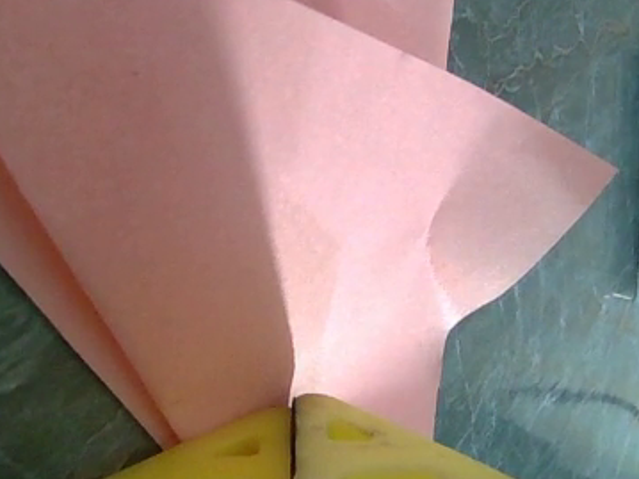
**delta depth point (499, 412) vs point (89, 298) (cm)? Answer in JSON.**
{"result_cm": 9.5}

**I want to know how far point (95, 230) is from the camera. Give it in cm. Answer in JSON.**
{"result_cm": 6.8}

**distance from camera to point (86, 123) (cm)? Answer in JSON.**
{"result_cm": 6.4}

**Farther one, point (136, 218) or point (469, 417)? Answer in JSON.**
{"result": "point (469, 417)"}

**How distant is point (469, 417) from point (294, 143) (cm)? Answer in JSON.**
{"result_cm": 9.0}

**How far does point (294, 143) lie from the point of view of this shot (cm)? Answer in JSON.**
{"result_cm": 8.5}

**Could you tell me how far apart point (89, 298) and point (136, 218) really are (cm)? Answer in JSON.**
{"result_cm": 0.9}

